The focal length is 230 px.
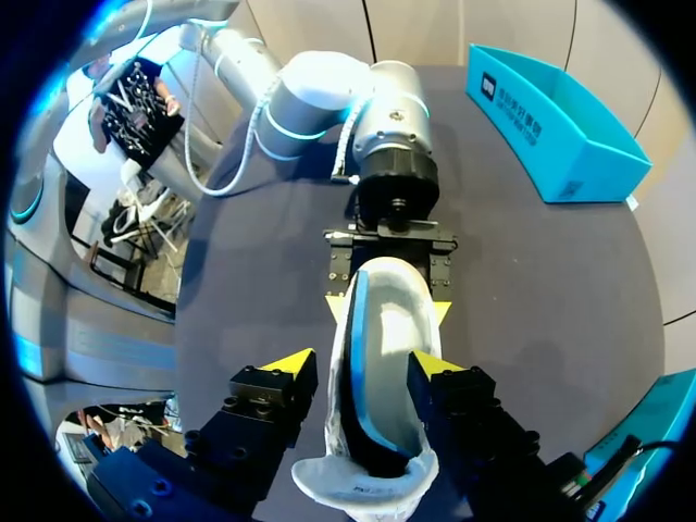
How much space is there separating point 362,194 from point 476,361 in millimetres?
210

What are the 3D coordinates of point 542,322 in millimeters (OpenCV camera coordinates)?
(221, 68, 214)

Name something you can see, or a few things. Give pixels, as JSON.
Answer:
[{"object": "shoe", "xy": [381, 418]}]

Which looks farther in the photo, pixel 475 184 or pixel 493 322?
pixel 475 184

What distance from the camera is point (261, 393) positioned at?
0.224ft

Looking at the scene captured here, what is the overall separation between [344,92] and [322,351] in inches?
11.95

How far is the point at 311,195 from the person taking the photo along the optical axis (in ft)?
1.099

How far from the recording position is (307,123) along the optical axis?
243mm

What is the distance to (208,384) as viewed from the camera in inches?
9.84

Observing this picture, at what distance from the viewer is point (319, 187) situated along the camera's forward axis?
1.109 ft

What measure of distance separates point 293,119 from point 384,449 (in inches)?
12.85

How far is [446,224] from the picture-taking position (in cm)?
28.1

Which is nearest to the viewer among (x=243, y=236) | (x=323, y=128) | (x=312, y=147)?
(x=323, y=128)

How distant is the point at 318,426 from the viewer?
0.216m

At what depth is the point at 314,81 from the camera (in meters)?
0.191

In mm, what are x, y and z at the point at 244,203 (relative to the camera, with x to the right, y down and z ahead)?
(-212, -113, 358)

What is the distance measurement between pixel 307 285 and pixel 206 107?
1.914 m
